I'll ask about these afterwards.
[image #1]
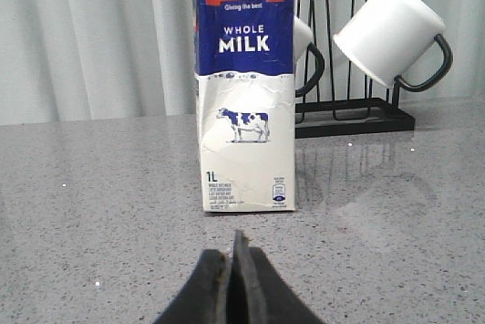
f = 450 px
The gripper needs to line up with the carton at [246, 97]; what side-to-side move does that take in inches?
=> 0.6 inches right
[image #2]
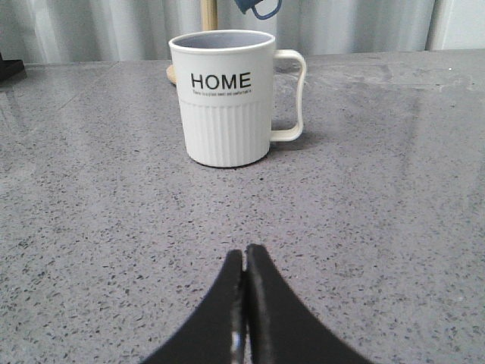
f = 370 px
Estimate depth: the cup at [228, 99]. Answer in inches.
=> about 10.8 inches
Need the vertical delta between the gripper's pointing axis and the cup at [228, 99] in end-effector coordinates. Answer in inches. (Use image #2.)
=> 1.0 inches up
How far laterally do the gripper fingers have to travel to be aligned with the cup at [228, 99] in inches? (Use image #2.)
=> 0.4 inches left
